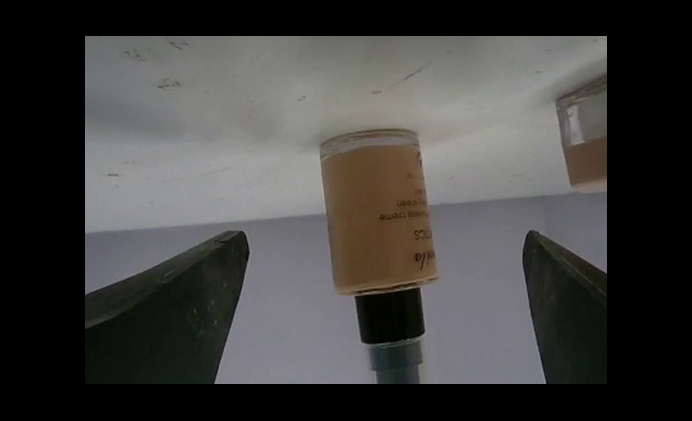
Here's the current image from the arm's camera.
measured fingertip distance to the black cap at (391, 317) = 0.037 metres
